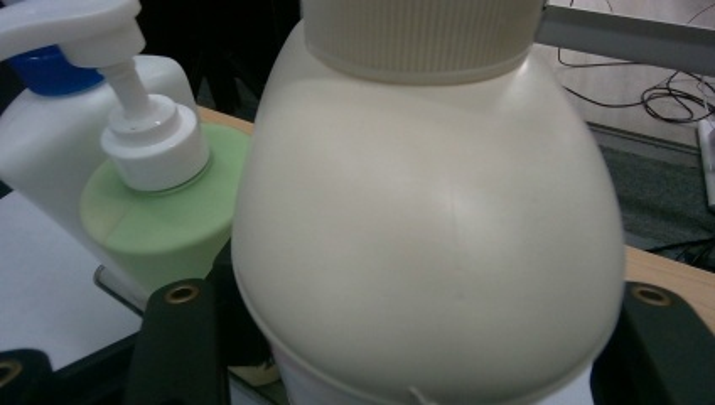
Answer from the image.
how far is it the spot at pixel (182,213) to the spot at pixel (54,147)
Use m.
About 0.075 m
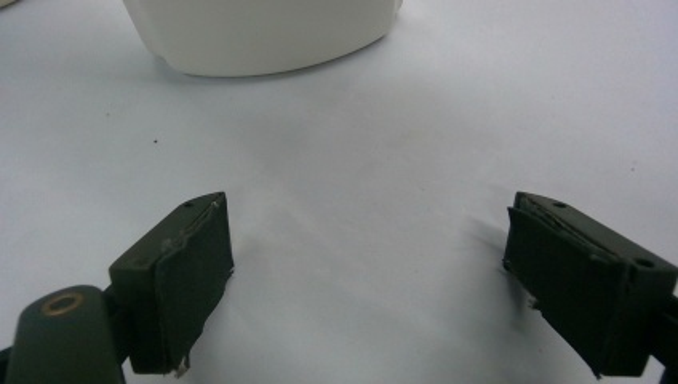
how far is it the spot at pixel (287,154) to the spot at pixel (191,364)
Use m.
About 0.067 m
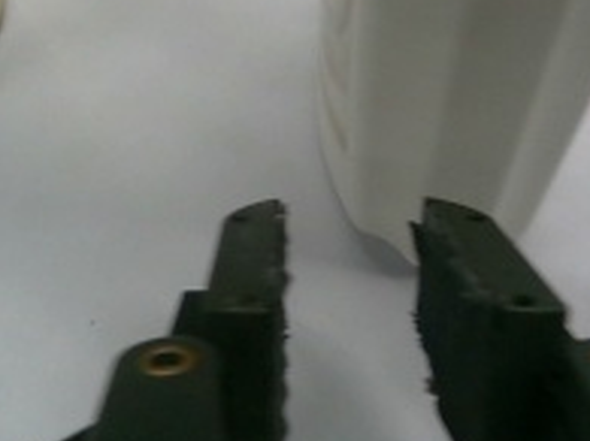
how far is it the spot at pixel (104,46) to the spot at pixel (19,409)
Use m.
About 0.105 m
